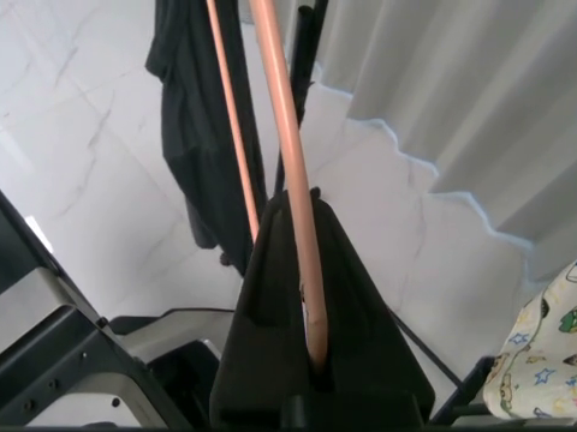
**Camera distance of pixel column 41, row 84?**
About 56.3 inches.

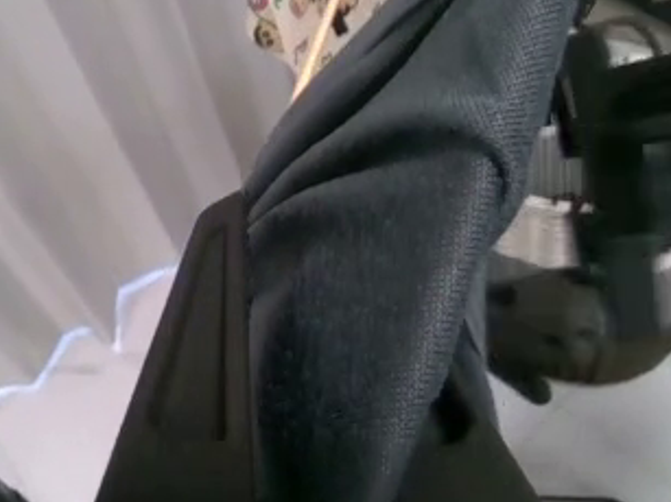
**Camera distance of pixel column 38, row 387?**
About 58.1 inches.

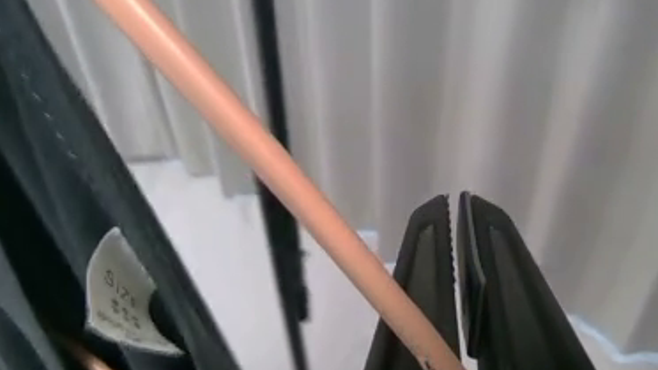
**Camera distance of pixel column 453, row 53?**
About 46.0 inches.

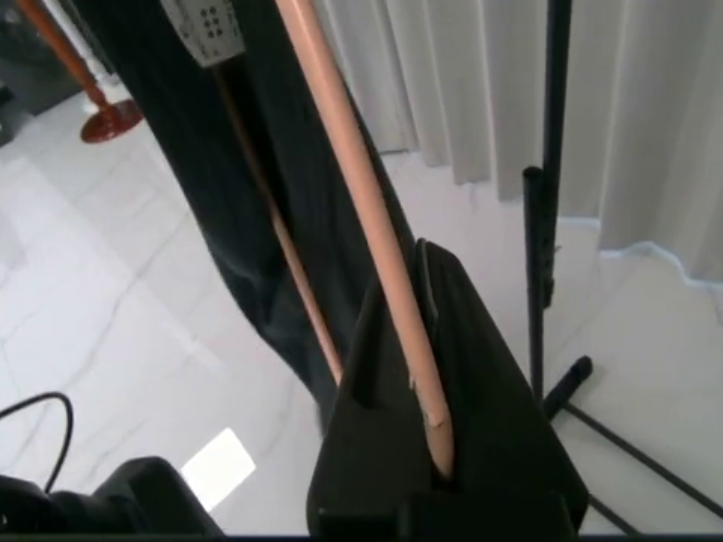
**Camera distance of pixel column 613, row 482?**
About 40.0 inches.

